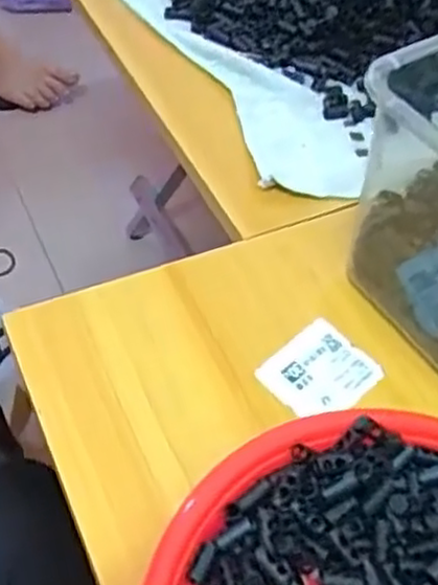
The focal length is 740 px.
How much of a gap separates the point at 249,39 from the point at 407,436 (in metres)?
0.347

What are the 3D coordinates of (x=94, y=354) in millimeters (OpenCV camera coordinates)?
(-74, 37, 442)

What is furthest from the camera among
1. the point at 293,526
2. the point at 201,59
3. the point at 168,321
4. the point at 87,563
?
the point at 201,59

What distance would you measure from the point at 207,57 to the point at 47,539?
14.51 inches

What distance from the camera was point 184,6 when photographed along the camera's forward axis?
0.603 metres

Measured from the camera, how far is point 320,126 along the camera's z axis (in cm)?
55.1

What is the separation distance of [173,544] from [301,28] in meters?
0.419

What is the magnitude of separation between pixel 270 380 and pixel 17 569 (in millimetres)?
173

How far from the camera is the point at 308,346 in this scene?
0.436 meters

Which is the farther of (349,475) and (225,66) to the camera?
(225,66)

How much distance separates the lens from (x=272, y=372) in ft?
1.389

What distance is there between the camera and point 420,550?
1.176 ft

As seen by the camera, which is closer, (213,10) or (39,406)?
(39,406)

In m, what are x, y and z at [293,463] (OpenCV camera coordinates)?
(0.036, 0.083, 0.372)

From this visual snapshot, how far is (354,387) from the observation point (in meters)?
0.427

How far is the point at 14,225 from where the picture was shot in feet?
3.989

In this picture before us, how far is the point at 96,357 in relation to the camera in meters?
0.442

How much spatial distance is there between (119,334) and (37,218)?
31.69 inches

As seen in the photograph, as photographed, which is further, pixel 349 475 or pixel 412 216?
pixel 412 216

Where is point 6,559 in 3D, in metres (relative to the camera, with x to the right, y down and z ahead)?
(-0.117, 0.146, 0.410)

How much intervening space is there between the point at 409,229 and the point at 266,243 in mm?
93

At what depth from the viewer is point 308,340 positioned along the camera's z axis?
17.26 inches

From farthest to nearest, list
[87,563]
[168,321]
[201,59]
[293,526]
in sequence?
[201,59]
[168,321]
[87,563]
[293,526]
